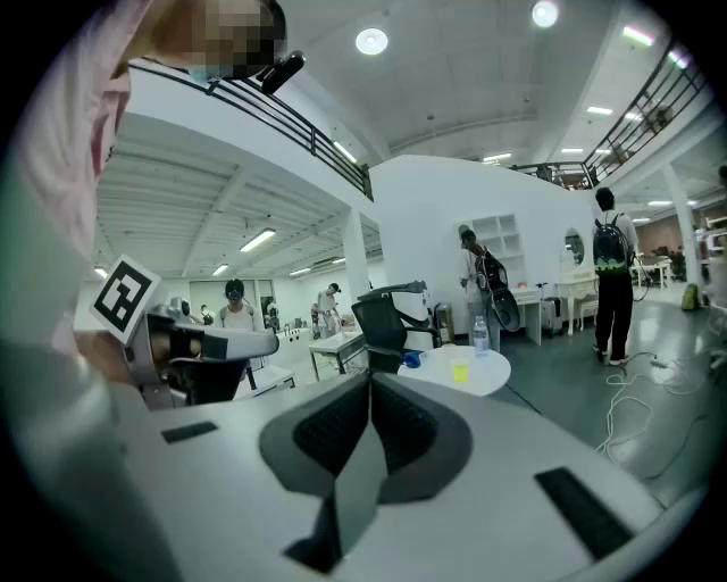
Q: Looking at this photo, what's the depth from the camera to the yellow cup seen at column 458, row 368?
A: 0.56 m
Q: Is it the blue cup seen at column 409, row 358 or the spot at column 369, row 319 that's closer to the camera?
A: the blue cup seen at column 409, row 358
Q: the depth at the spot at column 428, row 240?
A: 2.73 m
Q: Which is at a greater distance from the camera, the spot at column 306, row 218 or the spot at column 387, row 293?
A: the spot at column 306, row 218
